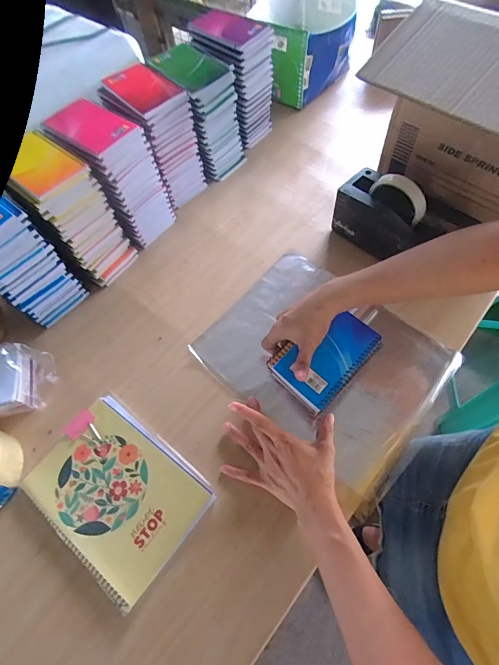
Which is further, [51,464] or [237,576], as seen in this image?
[51,464]

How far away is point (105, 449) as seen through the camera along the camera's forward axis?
19.80 inches

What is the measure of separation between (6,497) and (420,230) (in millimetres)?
722

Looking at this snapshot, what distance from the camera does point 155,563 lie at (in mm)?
432

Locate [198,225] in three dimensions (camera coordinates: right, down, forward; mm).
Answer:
(-102, -216, 713)

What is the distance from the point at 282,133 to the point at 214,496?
81.0cm

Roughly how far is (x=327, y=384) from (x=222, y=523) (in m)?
0.22

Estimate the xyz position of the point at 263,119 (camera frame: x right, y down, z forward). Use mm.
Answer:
(32, -486, 808)

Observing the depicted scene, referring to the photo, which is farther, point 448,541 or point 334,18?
point 334,18

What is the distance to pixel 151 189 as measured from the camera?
635mm

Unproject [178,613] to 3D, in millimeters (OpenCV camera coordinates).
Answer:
(-83, 331, 416)

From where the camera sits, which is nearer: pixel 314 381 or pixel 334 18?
pixel 314 381

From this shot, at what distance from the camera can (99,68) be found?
0.79 metres

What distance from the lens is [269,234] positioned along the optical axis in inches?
27.19

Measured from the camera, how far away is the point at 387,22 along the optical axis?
85.8 cm

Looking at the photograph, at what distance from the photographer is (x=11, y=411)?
51.9 cm

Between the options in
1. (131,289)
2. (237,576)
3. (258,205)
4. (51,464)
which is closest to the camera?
(237,576)

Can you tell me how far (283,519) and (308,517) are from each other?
0.169ft

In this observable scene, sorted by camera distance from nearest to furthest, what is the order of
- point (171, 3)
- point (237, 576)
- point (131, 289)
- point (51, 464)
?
point (237, 576) < point (51, 464) < point (131, 289) < point (171, 3)

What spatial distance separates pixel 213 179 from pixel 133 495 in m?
0.63

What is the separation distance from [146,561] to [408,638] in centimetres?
29.3

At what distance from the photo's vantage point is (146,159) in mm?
596

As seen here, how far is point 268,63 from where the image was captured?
0.72 meters
